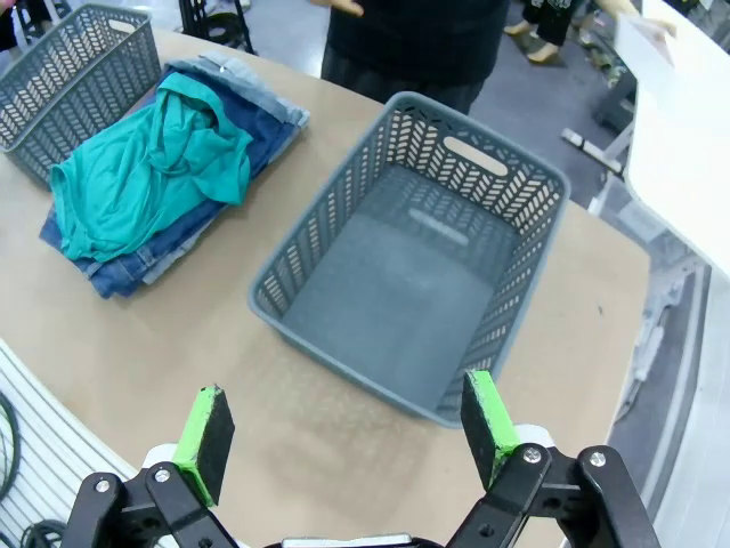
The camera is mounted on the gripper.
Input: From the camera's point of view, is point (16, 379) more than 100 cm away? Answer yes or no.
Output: No
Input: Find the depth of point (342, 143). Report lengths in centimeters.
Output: 56.0
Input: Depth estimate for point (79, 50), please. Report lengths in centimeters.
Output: 55.5
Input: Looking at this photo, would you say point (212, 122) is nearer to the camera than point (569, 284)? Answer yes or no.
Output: Yes
